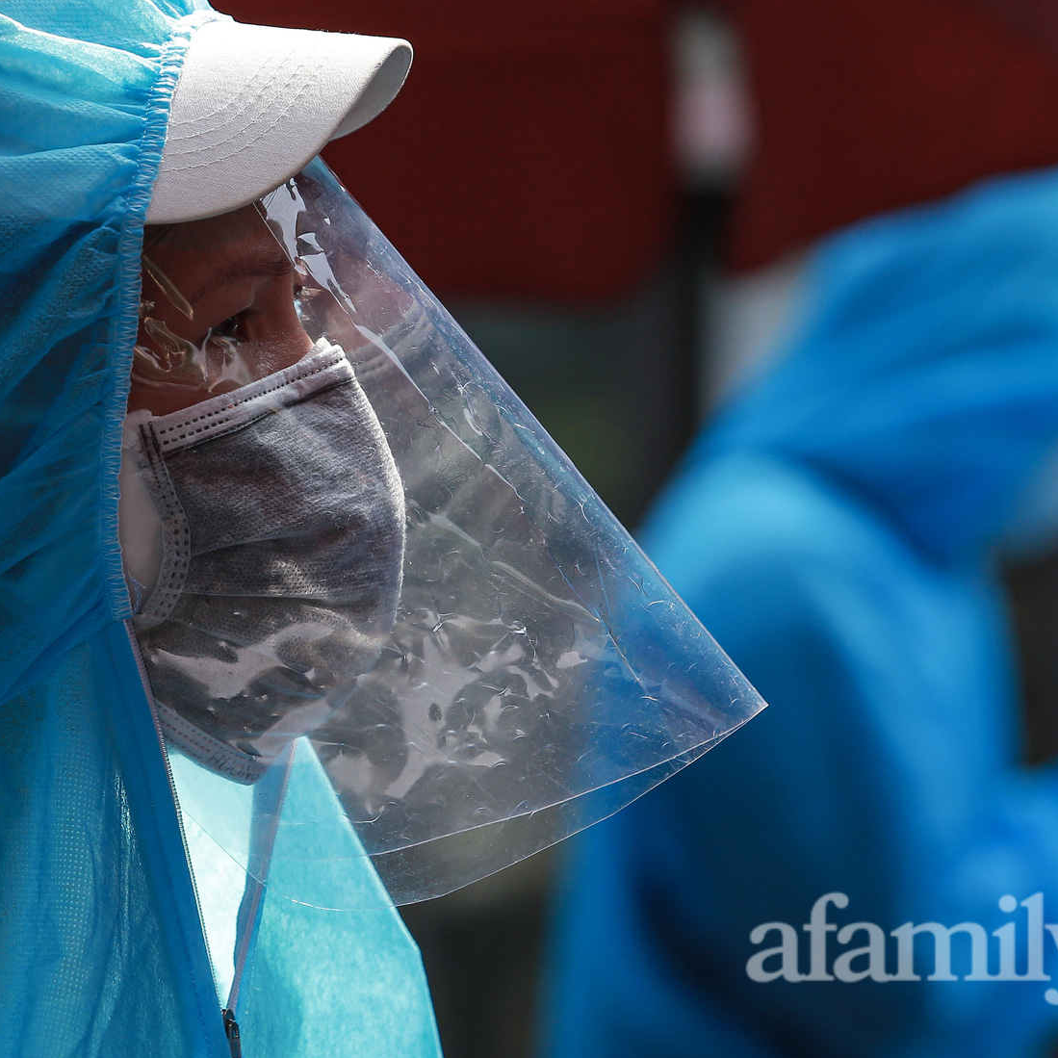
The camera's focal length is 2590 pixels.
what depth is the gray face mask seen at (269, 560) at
74.8 centimeters
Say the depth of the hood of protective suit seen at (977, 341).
148.0 centimeters
